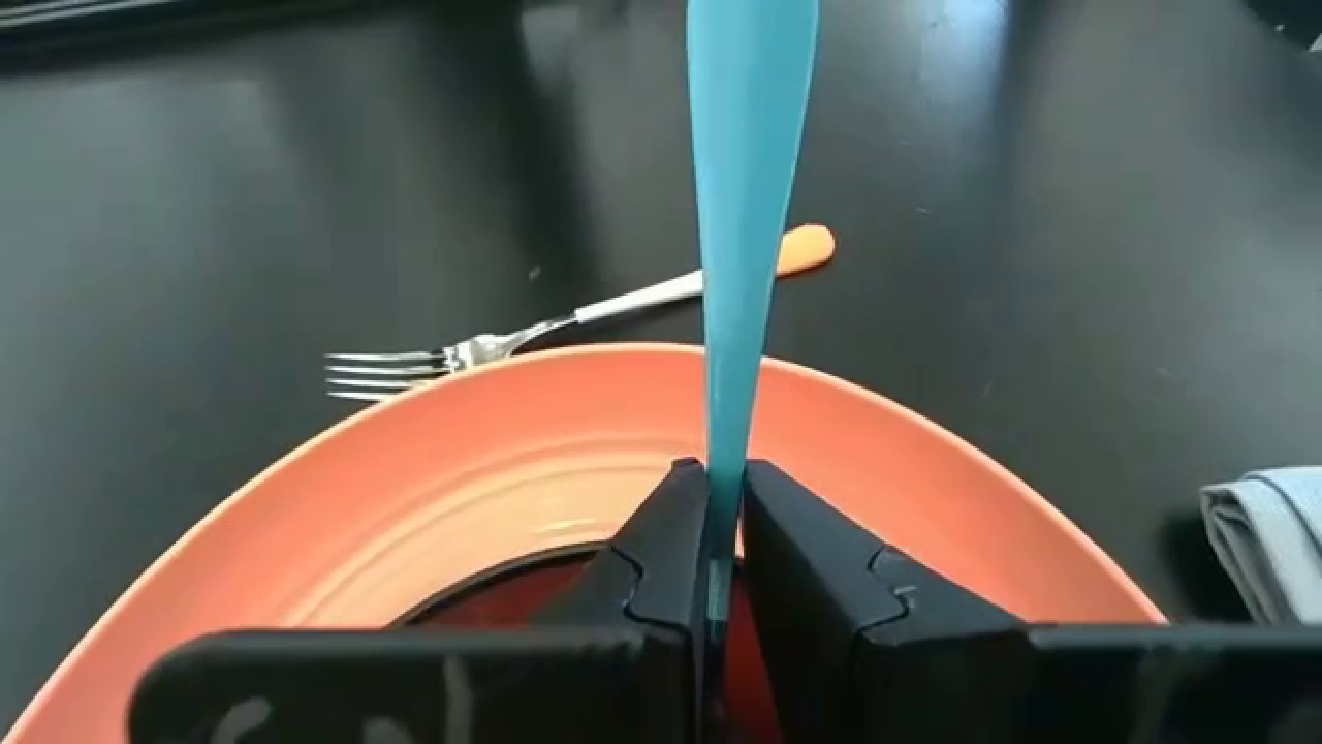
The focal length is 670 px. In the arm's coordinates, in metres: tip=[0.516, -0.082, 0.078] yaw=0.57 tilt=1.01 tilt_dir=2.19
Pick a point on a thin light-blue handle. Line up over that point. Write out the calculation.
Thin light-blue handle: at (742, 249)
Going straight down, the gripper lands at: (727, 495)
Offset right in the image ~ 0.003 m
Offset up in the image ~ 0.009 m
Image right, in the arm's axes = (cos(yaw), sin(yaw)) = (cos(0.57), sin(0.57)) = (0.842, 0.540)
Image up, in the arm's axes = (-sin(yaw), cos(yaw)) = (-0.540, 0.842)
Move = offset right * image right + offset up * image up = 0.003 * (0.842, 0.540) + 0.009 * (-0.540, 0.842) = (-0.002, 0.009) m
Target = tip + move = (0.516, -0.082) + (-0.002, 0.009) = (0.514, -0.073) m
Distance to move = sqrt((-0.002)**2 + 0.009**2) = 0.009 m
Lined up before the move (within 0.02 m)? 0.009 < 0.02, so yes
